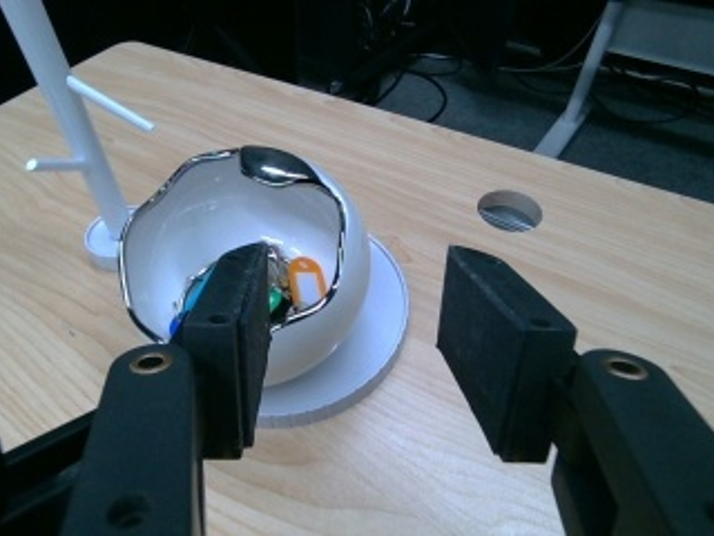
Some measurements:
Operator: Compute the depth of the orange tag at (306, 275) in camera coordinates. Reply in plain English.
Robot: 30.7 cm or so.
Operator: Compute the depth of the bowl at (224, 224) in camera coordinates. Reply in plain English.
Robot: 31.2 cm or so.
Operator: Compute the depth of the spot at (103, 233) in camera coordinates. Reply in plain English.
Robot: 36.1 cm or so.
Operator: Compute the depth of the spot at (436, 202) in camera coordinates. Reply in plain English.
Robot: 40.7 cm or so.
